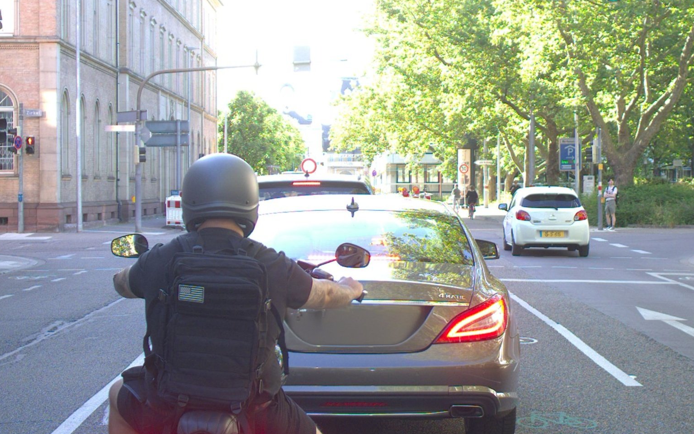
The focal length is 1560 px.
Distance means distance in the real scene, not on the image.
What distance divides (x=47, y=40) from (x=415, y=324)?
41880mm

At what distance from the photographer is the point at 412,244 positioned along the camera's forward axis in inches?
332

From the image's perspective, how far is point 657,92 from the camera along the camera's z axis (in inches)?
2579

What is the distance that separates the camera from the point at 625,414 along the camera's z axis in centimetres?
1037

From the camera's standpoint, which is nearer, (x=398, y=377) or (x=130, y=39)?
(x=398, y=377)

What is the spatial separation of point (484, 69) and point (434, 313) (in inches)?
2471

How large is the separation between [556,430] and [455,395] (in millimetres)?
1972

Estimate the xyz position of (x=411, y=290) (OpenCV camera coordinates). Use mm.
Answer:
(335, 380, 8044)

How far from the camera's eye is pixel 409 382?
7854 mm

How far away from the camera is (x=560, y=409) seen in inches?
415

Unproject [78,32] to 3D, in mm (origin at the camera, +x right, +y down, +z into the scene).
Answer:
(-8754, -5982, 50743)

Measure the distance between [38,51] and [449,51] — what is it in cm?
3141

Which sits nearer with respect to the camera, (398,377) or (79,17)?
(398,377)

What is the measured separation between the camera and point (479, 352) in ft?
26.2

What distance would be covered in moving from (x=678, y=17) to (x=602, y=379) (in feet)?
153

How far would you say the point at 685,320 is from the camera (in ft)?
58.4

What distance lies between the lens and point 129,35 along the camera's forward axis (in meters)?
60.3

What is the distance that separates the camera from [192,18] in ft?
260

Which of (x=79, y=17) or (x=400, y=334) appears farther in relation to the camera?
(x=79, y=17)

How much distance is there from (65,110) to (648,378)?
38079mm

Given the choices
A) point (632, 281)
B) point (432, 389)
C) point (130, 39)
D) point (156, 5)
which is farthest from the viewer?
point (156, 5)

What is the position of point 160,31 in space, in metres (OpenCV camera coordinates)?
(-8.05, -7.95, 67.12)

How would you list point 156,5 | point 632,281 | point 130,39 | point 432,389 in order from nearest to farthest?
point 432,389 < point 632,281 < point 130,39 < point 156,5
